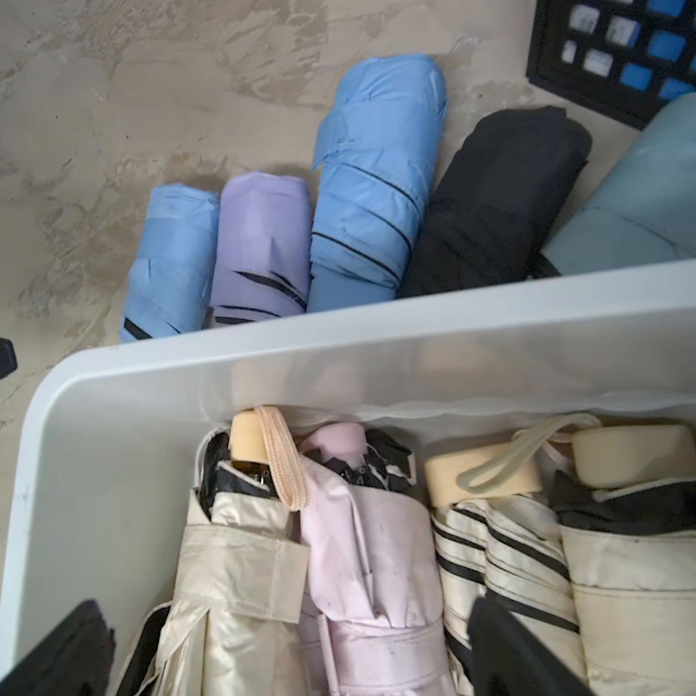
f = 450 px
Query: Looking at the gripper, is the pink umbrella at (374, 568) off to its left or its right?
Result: right
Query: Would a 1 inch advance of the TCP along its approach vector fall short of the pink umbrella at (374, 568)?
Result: yes
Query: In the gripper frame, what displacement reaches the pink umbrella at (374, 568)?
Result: right 3.7 cm / down 7.1 cm / forward 7.9 cm
